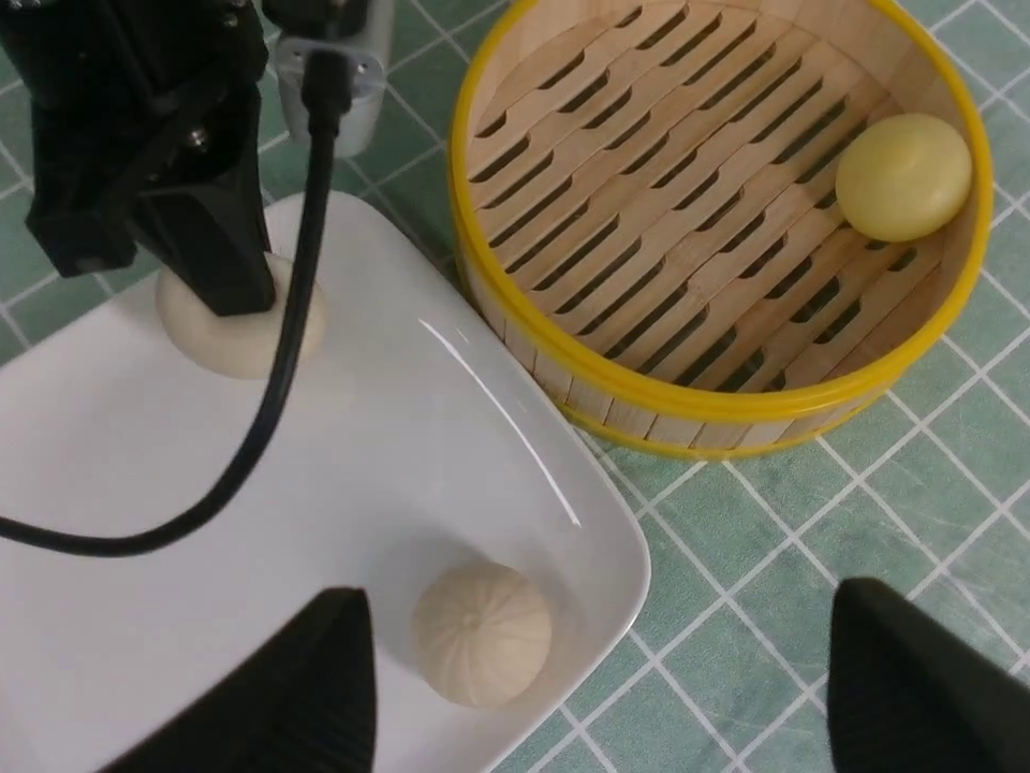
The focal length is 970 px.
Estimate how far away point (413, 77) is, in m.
0.483
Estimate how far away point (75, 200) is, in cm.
27.0
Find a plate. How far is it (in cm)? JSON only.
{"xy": [426, 473], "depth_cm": 40.9}
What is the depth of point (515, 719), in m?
0.366
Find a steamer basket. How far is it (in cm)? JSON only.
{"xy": [707, 318], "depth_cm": 41.7}
